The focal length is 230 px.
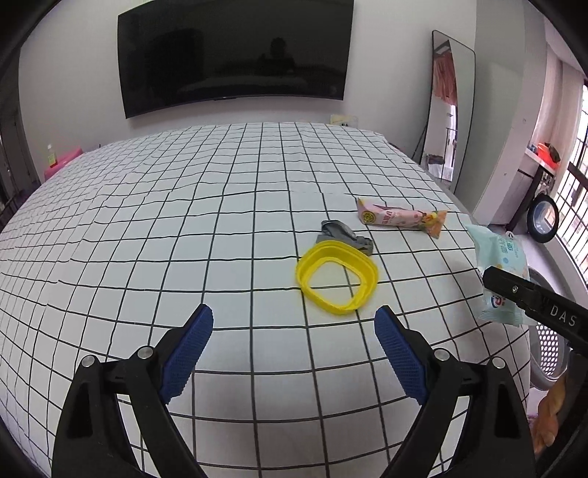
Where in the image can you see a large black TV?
[235, 55]

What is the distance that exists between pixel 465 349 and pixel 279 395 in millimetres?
182

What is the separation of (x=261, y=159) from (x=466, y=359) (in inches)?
17.18

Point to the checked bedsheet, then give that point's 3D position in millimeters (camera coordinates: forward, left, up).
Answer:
[184, 221], at (266, 142, 32)

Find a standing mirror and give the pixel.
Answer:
(450, 107)

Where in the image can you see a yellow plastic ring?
(336, 279)

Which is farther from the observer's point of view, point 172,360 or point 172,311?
point 172,311

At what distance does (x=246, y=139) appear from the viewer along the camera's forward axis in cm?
47.8

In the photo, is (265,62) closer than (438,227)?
No

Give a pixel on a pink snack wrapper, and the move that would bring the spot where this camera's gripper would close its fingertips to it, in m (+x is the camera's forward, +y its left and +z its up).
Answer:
(401, 219), offset (0.130, -0.135, 0.069)

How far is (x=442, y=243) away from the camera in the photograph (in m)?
0.26

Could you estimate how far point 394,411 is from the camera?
12.7 centimetres

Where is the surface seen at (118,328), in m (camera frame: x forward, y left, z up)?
(0.156, 0.167, -0.079)

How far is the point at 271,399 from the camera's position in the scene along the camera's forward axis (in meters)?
0.14

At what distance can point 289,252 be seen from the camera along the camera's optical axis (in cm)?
23.8

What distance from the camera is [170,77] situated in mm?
896

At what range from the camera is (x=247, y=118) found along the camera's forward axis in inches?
48.51

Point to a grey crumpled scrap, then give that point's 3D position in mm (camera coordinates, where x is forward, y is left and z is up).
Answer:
(344, 235), at (244, -55, 11)

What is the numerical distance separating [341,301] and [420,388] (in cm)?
14.3

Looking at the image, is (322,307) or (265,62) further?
(265,62)

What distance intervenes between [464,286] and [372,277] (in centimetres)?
13.4

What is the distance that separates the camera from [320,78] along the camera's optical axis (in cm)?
104.1

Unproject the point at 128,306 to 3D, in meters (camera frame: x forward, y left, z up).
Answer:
(0.174, 0.165, -0.060)
